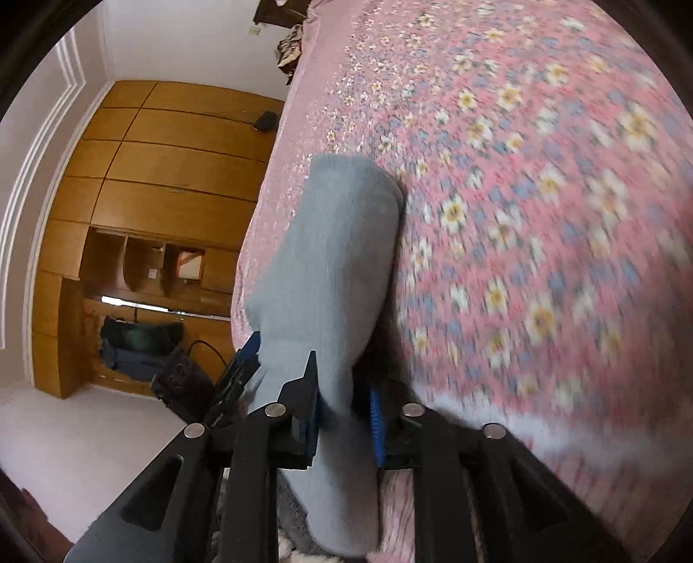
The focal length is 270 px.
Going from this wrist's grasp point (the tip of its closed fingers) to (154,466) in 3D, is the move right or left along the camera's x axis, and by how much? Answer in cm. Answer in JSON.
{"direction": "left", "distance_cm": 5.4}

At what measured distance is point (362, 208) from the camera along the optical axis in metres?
0.117

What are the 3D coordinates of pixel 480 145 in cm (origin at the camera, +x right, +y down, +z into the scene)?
(5.3, -5.7, 8.5)

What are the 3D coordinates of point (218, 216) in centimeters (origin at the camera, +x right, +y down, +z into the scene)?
(-96.3, -54.9, 179.9)

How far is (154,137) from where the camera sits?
1.507m

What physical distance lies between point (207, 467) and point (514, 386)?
3.68 inches

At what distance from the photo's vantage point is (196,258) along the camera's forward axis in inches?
72.10

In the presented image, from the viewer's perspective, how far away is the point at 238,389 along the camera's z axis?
0.289 metres

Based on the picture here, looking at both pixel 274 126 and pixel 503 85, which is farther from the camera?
pixel 274 126

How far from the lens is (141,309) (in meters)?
1.678

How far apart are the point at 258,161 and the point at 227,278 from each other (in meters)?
0.995

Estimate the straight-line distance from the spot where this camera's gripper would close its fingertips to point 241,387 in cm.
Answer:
22.3

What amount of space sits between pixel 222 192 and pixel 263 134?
65.9 centimetres

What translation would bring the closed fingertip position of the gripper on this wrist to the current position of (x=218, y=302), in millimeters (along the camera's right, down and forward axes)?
(-1039, 75, 1858)

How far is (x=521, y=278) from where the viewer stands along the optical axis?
2.70 inches

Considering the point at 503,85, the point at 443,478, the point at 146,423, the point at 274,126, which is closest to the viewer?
the point at 443,478

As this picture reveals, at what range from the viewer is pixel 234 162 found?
1851 millimetres

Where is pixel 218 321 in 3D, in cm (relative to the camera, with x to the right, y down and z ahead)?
(-103.9, 26.7, 198.7)

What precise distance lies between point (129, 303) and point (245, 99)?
2.052 m

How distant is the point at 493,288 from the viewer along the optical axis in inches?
3.07

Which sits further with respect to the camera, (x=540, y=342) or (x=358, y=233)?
(x=358, y=233)

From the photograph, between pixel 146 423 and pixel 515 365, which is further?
pixel 146 423

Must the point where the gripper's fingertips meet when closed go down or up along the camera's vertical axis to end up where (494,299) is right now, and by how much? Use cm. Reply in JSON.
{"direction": "up", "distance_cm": 3.3}

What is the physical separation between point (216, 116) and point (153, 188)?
0.847 m

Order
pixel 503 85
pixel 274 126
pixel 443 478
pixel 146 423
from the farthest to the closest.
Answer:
pixel 274 126 > pixel 146 423 > pixel 503 85 > pixel 443 478

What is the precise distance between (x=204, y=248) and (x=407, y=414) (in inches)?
82.05

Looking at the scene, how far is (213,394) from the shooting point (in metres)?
0.318
